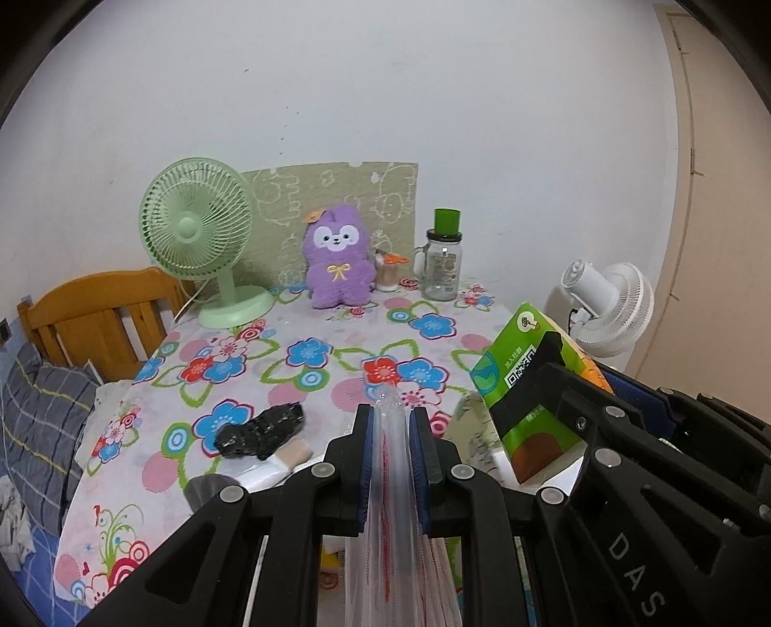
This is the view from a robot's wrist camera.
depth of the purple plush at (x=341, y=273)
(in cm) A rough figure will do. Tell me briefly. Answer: The purple plush at (x=341, y=273) sits 55 cm from the camera.
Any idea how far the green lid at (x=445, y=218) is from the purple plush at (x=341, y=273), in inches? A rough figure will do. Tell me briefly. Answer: The green lid at (x=445, y=218) and the purple plush at (x=341, y=273) are 9 in apart.
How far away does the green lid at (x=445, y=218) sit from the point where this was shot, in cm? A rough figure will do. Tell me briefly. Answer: The camera is separated from the green lid at (x=445, y=218) by 53 cm.
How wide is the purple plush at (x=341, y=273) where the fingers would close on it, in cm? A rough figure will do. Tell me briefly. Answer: The purple plush at (x=341, y=273) is approximately 12 cm in width.
